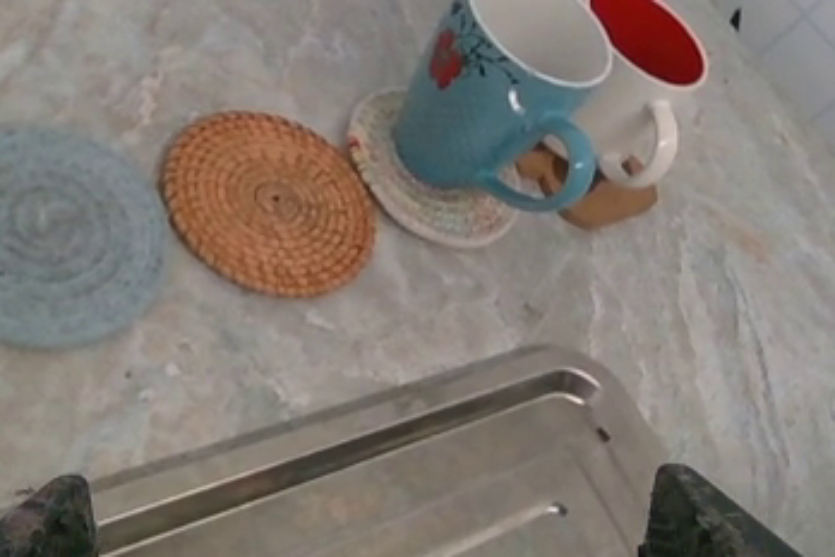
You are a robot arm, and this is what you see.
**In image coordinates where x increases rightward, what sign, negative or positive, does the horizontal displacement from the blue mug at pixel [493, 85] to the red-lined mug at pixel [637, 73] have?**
positive

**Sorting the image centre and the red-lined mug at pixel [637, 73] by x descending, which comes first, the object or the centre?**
the object

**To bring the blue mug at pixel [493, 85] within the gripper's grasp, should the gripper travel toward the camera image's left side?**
no

